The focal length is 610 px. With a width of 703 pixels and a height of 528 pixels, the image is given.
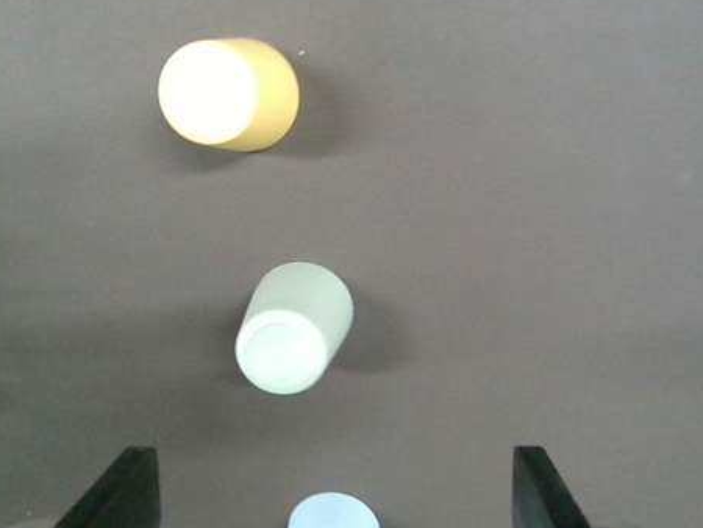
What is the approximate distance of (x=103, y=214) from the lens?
446mm

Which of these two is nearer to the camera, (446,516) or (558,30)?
(558,30)

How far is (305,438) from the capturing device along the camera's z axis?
1.588 feet

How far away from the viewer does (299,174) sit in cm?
43.1

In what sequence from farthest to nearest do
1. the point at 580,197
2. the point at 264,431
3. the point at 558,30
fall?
the point at 264,431, the point at 580,197, the point at 558,30

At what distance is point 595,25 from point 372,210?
193 mm

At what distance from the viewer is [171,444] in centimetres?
49.3

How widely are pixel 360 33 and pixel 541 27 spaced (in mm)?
120

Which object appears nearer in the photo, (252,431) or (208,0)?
(208,0)

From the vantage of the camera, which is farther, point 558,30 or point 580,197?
point 580,197

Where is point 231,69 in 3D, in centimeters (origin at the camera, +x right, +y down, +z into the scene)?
(-6.5, -10.7, 33.1)

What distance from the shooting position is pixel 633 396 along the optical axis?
18.04 inches

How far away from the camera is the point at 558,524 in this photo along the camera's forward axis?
114mm

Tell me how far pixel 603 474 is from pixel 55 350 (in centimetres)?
44.4

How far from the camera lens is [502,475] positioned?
0.482 m

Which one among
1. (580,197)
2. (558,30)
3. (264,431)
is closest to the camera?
(558,30)

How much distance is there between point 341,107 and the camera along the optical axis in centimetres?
41.7

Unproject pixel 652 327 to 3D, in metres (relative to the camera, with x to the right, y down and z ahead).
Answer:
(0.223, 0.047, 0.443)

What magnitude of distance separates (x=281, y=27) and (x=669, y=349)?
1.197 ft

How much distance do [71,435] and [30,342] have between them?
0.083m

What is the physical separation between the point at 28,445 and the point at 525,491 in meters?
0.484

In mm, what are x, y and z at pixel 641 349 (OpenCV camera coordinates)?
(217, 64, 448)

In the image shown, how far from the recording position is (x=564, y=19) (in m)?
0.393
